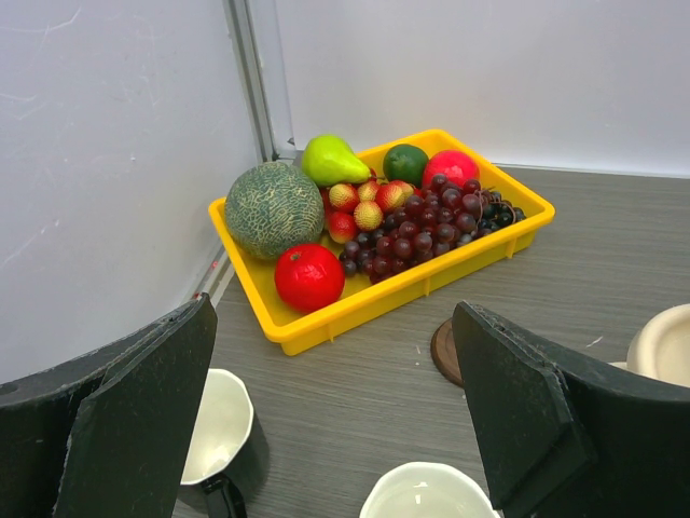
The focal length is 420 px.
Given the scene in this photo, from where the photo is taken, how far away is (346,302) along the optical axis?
1.401 feet

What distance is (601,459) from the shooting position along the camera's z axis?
0.223 ft

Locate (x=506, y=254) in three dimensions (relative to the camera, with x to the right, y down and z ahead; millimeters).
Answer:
(198, -9, 521)

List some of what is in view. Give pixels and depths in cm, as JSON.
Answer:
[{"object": "pear", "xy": [332, 161], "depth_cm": 52.0}, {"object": "netted green melon", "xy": [275, 208], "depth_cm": 46.6}, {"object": "round green fruit", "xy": [406, 162], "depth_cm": 57.9}, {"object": "yellow bin", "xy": [410, 295], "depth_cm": 47.7}]

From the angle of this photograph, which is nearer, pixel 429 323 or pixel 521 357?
pixel 521 357

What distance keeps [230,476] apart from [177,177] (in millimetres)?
372

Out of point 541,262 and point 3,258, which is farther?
point 541,262

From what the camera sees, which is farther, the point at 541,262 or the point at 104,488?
the point at 541,262

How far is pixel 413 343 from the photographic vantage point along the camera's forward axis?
45.3 centimetres

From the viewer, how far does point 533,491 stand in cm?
9.1

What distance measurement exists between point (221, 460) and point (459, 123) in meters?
0.582

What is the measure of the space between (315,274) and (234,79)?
38.4 cm

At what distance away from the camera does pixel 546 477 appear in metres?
0.085

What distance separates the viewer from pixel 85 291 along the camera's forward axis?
0.402 m

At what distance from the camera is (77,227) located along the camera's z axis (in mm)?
385

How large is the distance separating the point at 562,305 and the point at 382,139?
0.405m

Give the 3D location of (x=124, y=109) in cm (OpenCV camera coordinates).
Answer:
(-22.6, -15.5, 42.7)

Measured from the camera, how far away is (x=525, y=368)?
9.4 cm
